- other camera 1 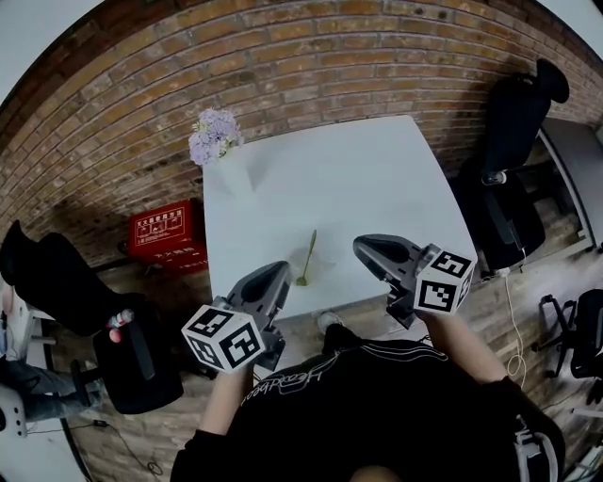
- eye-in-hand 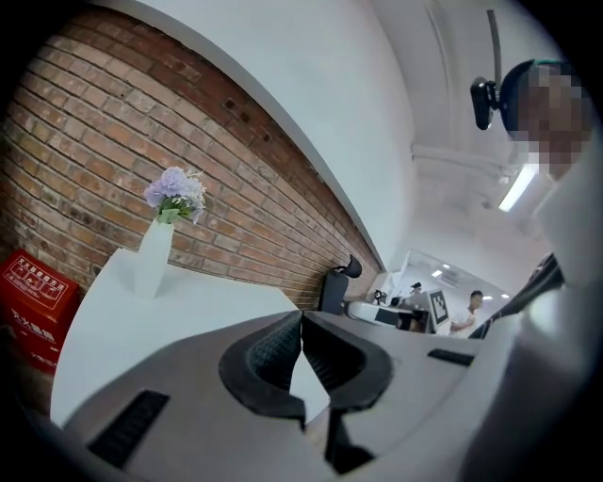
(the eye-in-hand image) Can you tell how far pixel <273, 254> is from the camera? Roughly 29.9 inches
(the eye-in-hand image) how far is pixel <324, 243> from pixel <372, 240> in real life Roughly 23.5 inches
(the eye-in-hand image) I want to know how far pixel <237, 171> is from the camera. Roughly 19.3 inches
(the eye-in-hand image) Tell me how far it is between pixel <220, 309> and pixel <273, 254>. Roughly 15.9 inches
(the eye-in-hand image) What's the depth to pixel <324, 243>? Roughly 40.9 inches
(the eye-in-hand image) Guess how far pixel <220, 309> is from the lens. Roughly 15.9 inches
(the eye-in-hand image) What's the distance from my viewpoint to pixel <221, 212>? Roughly 20.0 inches
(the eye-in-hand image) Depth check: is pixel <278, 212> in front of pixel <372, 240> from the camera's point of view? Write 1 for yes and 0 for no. 1
